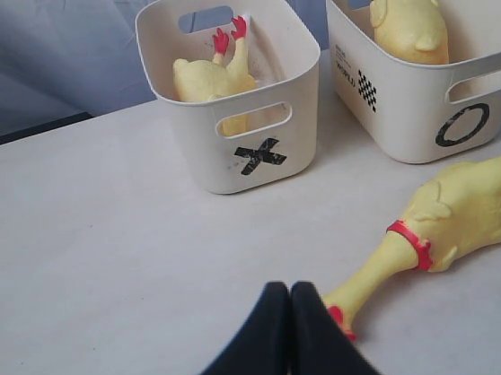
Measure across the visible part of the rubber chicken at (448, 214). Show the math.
Actual span ≈ 8.0 cm
Edges: (428, 182), (472, 252)
Span in the image = √((472 − 428)² + (252 − 182)²) = 83 px
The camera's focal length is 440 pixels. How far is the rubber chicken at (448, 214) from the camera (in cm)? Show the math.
Depth = focal length × actual span ÷ span in the image = 440 × 8.0 ÷ 83 = 42.4 cm
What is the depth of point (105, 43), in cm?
74.3
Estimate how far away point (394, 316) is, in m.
0.407
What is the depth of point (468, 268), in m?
0.434
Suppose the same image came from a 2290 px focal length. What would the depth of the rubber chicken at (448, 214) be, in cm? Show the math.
Depth = focal length × actual span ÷ span in the image = 2290 × 8.0 ÷ 83 = 220.7 cm
